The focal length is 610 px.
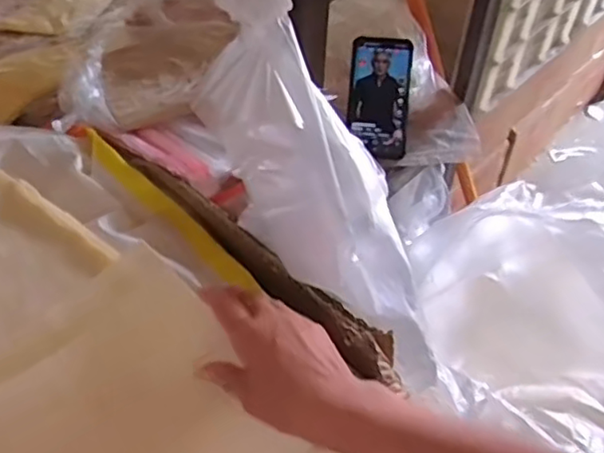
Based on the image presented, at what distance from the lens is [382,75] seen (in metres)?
0.764

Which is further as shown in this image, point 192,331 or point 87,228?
point 87,228

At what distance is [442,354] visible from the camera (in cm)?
83.1

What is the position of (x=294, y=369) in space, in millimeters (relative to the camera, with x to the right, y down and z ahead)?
(-6, 92, 407)

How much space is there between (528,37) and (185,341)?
0.788 m

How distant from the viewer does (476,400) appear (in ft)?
2.279

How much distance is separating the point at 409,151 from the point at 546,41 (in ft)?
1.608

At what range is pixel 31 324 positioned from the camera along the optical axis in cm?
53.0

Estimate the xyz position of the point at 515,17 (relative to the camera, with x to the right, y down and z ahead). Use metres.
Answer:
(0.309, -0.306, 0.901)

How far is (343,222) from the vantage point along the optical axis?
0.492 m

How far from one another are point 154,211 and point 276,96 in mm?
295

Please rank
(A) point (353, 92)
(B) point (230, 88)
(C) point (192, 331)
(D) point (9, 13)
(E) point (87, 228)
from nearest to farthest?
(B) point (230, 88), (C) point (192, 331), (E) point (87, 228), (A) point (353, 92), (D) point (9, 13)

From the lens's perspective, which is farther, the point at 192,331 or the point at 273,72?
the point at 192,331

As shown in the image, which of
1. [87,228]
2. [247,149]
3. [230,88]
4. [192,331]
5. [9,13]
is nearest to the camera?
[230,88]

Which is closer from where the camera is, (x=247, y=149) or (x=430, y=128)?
(x=247, y=149)

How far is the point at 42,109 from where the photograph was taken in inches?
31.54

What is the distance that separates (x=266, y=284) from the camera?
0.582 meters

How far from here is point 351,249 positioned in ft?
1.692

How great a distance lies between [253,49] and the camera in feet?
1.308

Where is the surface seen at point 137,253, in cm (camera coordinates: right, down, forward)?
(-15.5, 2.4, 56.9)

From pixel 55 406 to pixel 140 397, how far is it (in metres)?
0.067

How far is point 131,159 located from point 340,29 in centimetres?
31.6

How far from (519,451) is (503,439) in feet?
0.035
